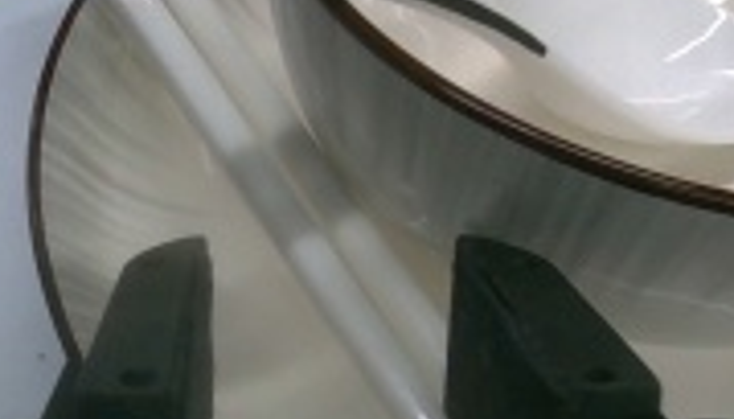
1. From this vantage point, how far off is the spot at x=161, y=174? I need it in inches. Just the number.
6.2
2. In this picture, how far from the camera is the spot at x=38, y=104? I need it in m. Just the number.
0.139
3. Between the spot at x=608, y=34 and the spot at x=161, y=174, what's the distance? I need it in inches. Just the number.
3.3
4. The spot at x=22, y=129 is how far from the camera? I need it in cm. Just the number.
17.4
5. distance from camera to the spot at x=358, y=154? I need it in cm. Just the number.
10.7
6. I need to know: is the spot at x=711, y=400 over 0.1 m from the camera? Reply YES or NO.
YES
